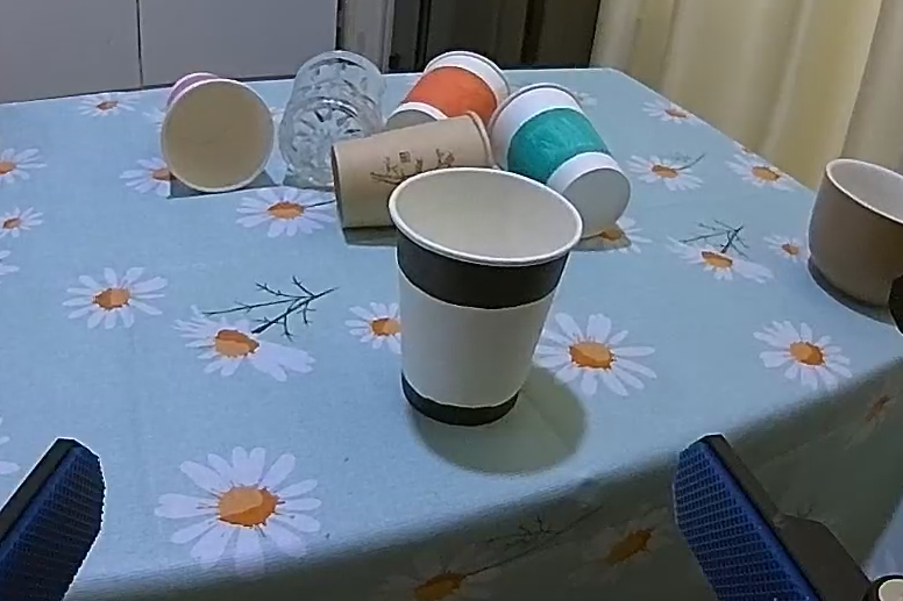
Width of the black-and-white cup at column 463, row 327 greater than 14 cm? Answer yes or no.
no
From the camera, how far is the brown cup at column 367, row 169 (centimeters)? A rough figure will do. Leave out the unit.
41
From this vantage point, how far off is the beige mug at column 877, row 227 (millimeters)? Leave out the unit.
366
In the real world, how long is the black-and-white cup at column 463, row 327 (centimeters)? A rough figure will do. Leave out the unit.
11
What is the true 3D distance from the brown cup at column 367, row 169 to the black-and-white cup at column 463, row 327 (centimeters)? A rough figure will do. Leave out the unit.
16
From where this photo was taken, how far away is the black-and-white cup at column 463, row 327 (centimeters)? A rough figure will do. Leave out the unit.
27
